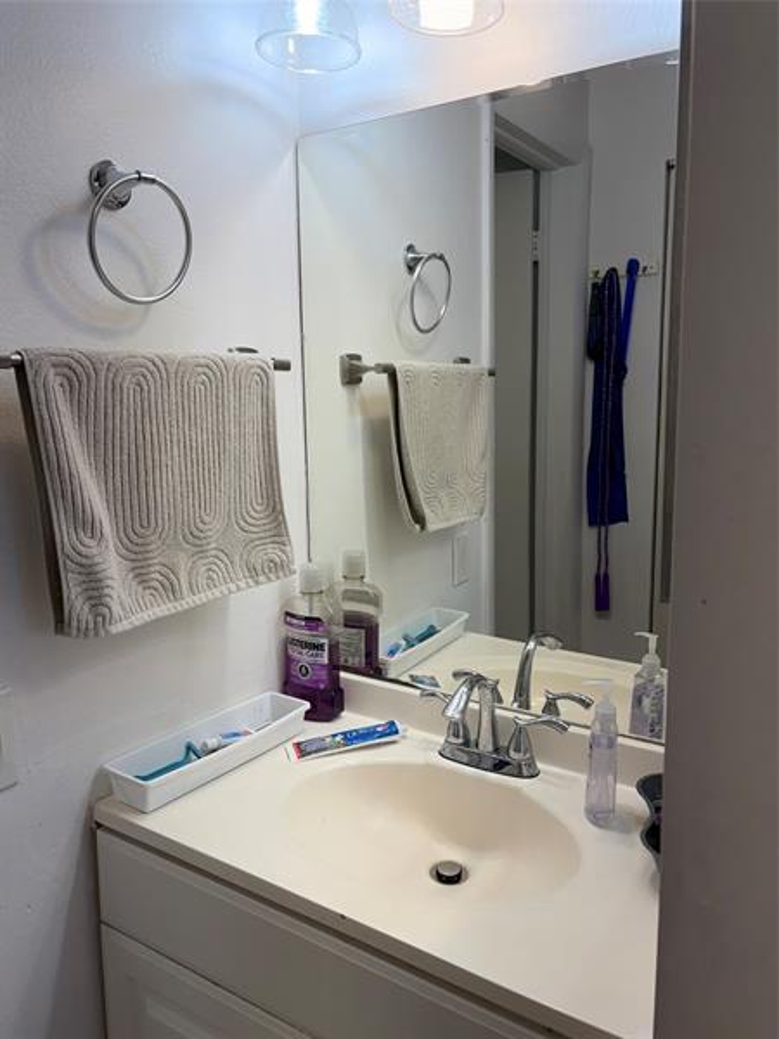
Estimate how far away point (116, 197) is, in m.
0.96
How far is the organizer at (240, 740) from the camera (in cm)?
117.1
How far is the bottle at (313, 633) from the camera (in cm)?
132.6
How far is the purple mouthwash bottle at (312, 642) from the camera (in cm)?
132.6
